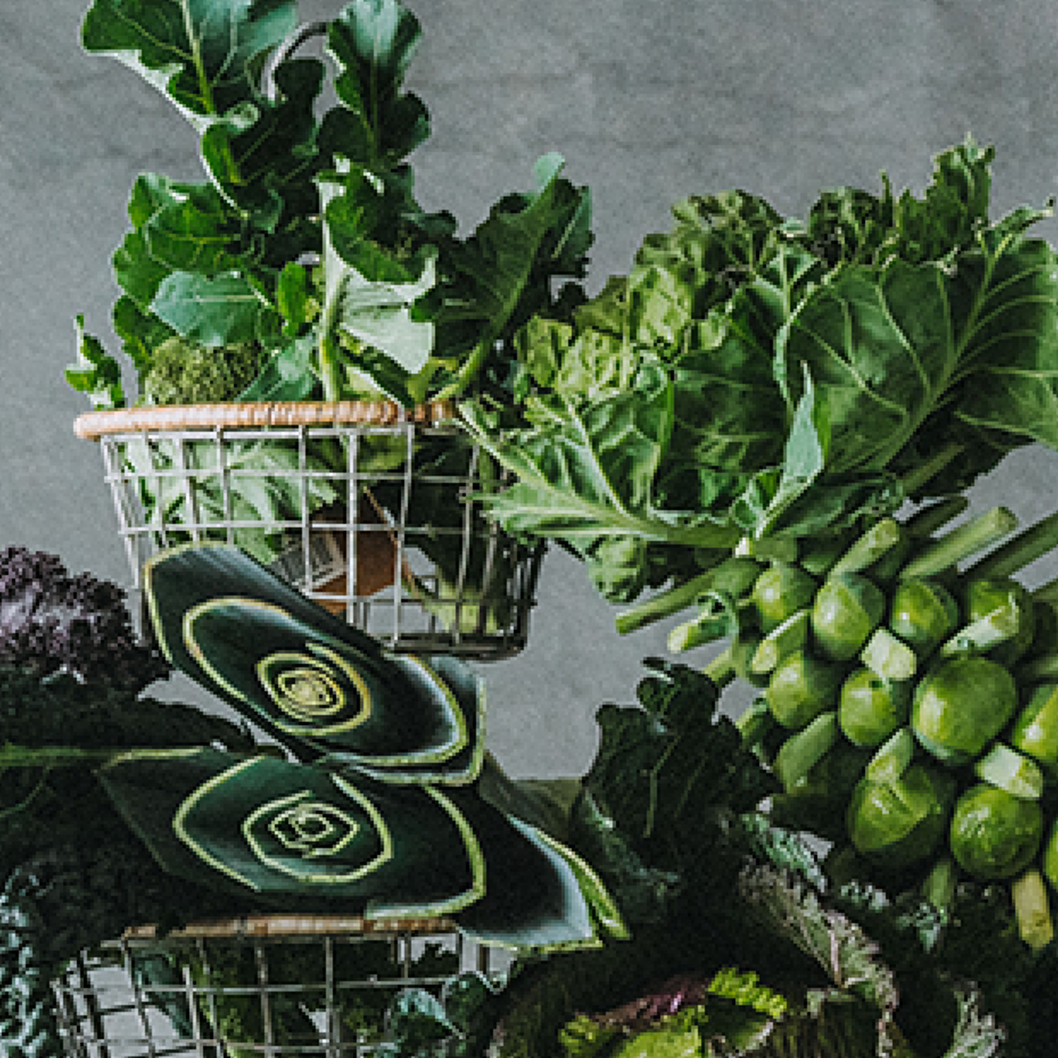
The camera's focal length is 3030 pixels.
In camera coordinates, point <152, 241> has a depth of 108.7 cm.
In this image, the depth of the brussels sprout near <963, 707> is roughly 104.1 cm.
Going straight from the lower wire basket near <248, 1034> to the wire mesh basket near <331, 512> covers 19.3 cm.
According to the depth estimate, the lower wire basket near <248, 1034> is 106.1 cm from the camera.
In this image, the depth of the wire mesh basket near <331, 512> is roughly 110.6 cm.
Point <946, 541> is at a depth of 107.8 cm.
